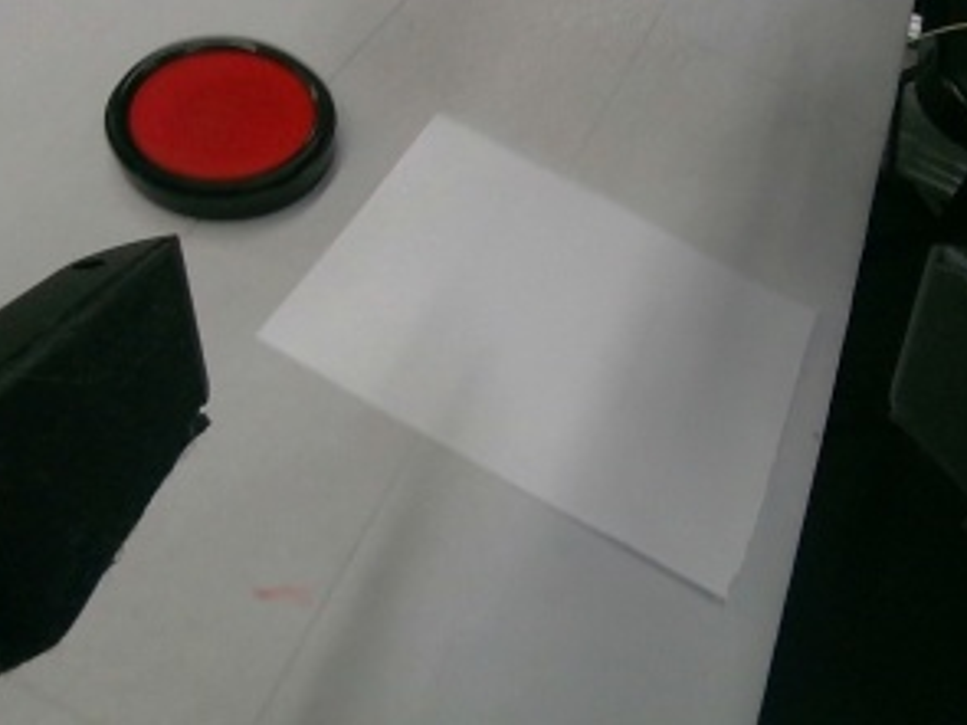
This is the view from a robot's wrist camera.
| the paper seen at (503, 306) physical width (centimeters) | 15 |
